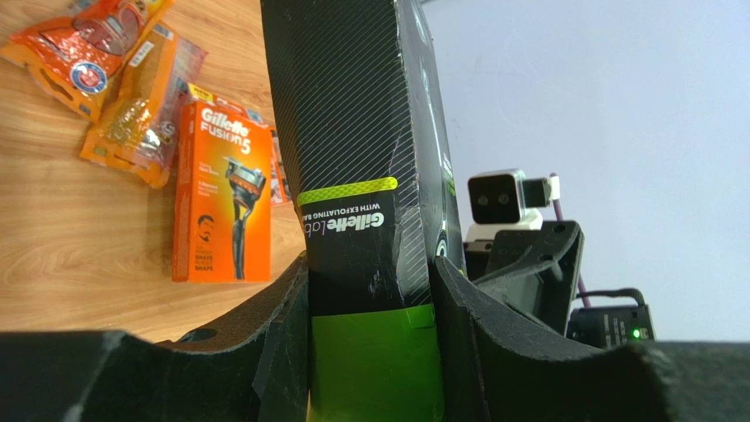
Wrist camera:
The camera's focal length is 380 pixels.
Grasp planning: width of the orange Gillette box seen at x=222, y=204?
10.0 cm.

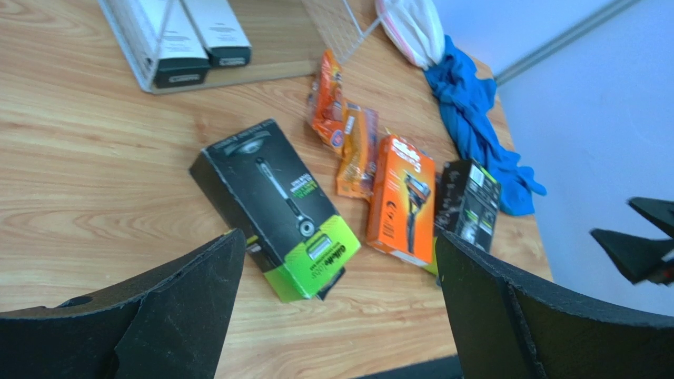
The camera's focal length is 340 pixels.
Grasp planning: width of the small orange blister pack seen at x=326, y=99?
5.2 cm.

